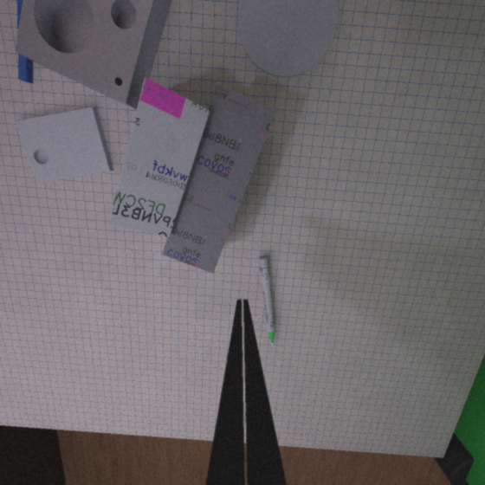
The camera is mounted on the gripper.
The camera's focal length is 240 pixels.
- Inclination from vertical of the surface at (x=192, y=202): 90°
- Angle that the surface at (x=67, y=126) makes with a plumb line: 90°
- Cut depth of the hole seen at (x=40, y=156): 0.2 inches
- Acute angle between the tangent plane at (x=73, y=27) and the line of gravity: 90°
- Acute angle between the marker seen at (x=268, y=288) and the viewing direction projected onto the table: 11°
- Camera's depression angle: 75°
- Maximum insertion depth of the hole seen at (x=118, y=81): 0.4 inches
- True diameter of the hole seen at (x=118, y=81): 0.3 inches
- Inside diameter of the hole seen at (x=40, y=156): 0.6 inches
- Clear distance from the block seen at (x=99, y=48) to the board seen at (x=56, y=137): 0.6 inches
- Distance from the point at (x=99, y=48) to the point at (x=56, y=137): 4.0 inches
